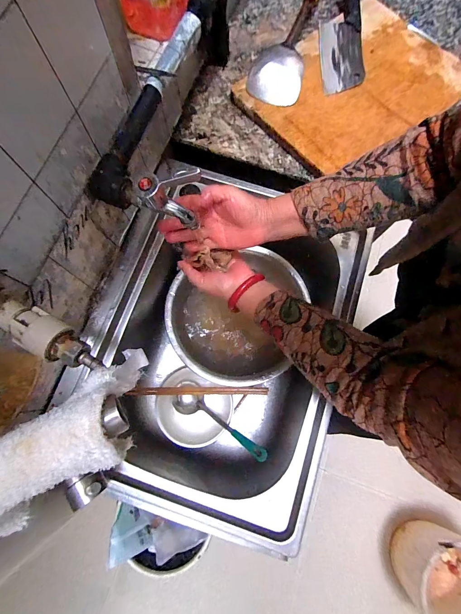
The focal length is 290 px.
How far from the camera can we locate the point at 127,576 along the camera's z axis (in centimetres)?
101.1

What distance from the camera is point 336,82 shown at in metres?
0.531

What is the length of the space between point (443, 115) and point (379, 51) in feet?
1.306

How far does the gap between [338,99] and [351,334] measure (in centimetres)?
46.0

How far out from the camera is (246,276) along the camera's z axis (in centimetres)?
42.2

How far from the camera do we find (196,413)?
0.547m

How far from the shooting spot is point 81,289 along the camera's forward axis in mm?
409

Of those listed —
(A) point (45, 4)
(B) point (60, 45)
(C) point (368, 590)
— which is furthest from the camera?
(C) point (368, 590)

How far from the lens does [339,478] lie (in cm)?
103.9

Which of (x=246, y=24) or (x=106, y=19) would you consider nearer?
(x=106, y=19)

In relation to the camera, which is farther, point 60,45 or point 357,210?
point 357,210

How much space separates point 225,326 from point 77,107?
0.417 metres

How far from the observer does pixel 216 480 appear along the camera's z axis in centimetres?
44.4

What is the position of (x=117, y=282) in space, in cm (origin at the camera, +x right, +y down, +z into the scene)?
(-18.4, -4.0, 47.2)

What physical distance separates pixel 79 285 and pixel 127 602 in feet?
3.821

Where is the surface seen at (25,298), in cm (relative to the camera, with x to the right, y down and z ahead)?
(-22.4, -1.0, 31.5)

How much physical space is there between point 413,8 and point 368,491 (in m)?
1.345

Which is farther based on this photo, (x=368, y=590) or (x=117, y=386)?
(x=368, y=590)

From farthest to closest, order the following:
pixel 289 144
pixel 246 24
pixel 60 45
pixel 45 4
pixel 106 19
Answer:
pixel 246 24 → pixel 289 144 → pixel 106 19 → pixel 60 45 → pixel 45 4

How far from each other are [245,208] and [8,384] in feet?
1.172

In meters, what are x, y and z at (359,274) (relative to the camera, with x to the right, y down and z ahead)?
(0.212, -0.053, 0.472)

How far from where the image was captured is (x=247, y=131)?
52.8 centimetres

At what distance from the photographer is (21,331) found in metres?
0.246
